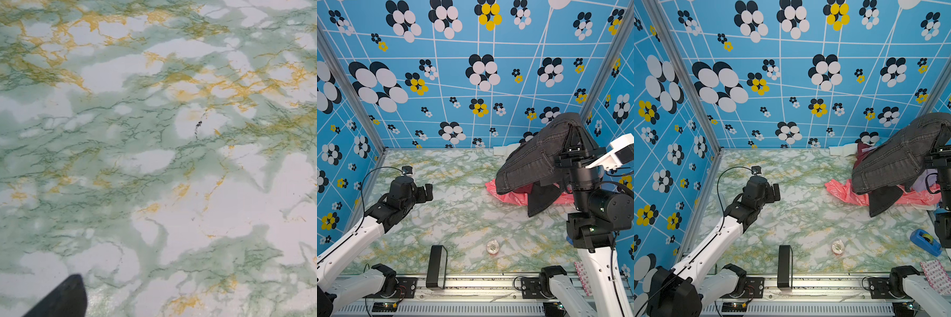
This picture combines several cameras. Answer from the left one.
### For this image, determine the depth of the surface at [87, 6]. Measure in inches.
Somewhere near 15.4 inches.

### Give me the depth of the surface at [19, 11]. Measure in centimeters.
I'd estimate 39.0 centimeters.

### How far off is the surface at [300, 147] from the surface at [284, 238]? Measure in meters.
It's about 0.096 meters.

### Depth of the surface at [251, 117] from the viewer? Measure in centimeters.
Looks like 32.0 centimeters.

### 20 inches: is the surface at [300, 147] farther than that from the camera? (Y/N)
N

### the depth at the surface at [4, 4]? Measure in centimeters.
Maybe 39.5 centimeters.

